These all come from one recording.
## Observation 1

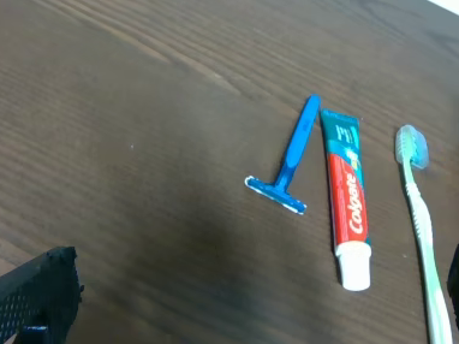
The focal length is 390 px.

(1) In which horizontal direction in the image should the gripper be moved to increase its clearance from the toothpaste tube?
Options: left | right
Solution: left
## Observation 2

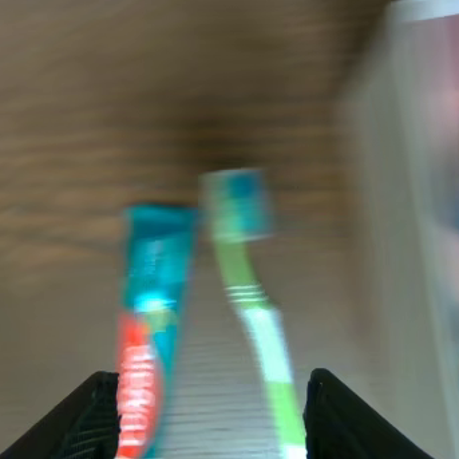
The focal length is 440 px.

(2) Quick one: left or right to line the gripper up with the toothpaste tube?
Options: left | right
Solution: left
